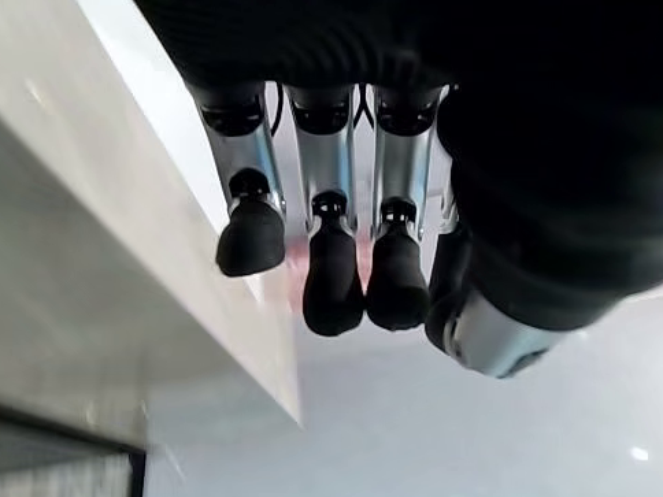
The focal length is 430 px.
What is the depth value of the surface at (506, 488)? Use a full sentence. The surface at (506, 488) has a depth from the camera of 101.3 centimeters.
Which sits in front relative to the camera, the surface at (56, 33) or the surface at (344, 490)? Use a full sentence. Measured from the camera, the closer of the surface at (56, 33) and the surface at (344, 490) is the surface at (56, 33).
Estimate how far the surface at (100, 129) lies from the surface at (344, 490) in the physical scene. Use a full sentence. The distance of the surface at (344, 490) from the surface at (100, 129) is about 125.8 centimeters.
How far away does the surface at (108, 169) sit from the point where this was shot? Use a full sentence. Along the camera's viewing axis, the surface at (108, 169) is 16.9 centimeters out.
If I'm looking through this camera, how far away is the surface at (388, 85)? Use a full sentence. The distance between the lens and the surface at (388, 85) is 7.4 centimeters.
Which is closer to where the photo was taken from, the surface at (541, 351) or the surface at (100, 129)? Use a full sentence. Between the surface at (541, 351) and the surface at (100, 129), the one closer to the camera is the surface at (541, 351).
